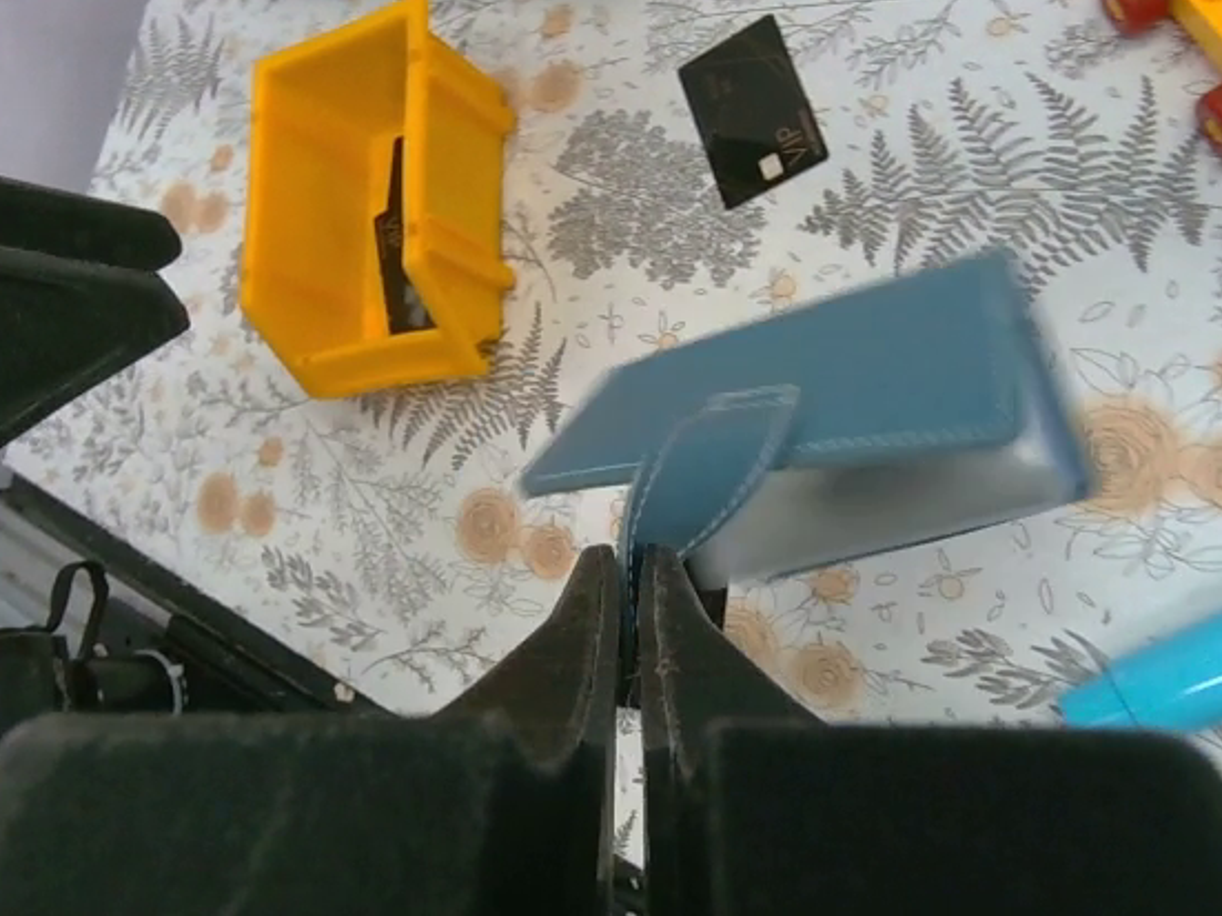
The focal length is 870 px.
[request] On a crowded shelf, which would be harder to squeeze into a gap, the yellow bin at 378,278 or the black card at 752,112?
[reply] the yellow bin
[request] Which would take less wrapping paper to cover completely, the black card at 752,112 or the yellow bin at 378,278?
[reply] the black card
